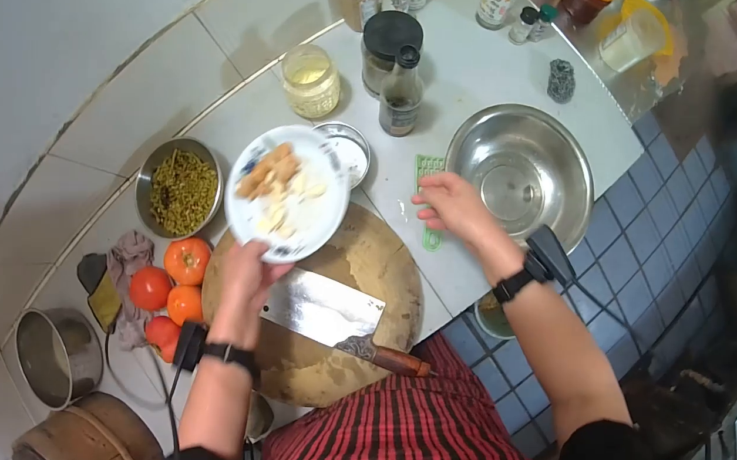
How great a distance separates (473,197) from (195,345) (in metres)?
0.390

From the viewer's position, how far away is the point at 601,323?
1.441 meters

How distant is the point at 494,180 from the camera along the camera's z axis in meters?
0.653

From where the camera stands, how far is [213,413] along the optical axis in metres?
0.339

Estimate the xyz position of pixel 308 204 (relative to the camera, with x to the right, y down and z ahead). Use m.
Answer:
(-0.084, -0.036, 0.500)

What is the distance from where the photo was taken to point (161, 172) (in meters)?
0.611

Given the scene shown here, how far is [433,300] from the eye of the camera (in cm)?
63.3

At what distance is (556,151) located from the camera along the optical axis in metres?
0.585

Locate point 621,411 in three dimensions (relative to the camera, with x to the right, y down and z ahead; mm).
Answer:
(275, 188, 279)

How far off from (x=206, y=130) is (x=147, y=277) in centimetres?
32.3

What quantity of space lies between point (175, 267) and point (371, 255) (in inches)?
13.49

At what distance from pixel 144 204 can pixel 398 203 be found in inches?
19.04

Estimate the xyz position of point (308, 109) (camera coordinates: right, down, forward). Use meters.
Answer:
(-0.101, -0.208, 0.589)

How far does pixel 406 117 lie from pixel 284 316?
38.7 centimetres

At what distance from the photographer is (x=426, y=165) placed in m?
0.636

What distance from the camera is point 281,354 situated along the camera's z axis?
578 mm

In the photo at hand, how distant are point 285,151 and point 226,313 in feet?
0.802

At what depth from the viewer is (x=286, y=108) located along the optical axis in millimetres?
703
